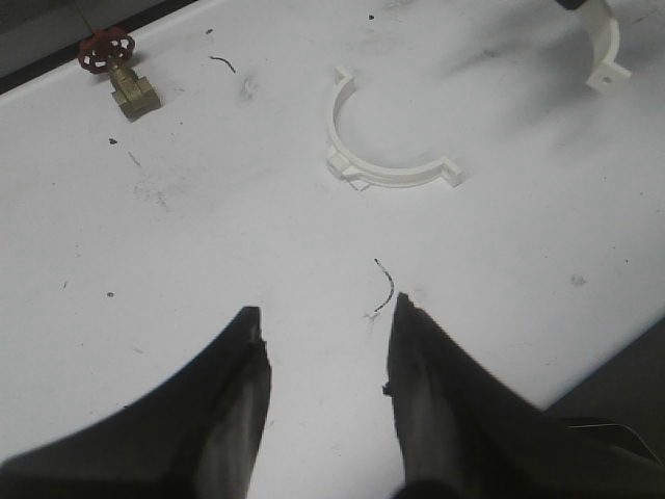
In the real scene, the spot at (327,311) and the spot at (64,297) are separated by 8 inches, point to point.
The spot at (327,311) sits 15 inches from the camera.
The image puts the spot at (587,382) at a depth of 14 inches.
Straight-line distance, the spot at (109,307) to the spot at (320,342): 6 inches.
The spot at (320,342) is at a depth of 14 inches.
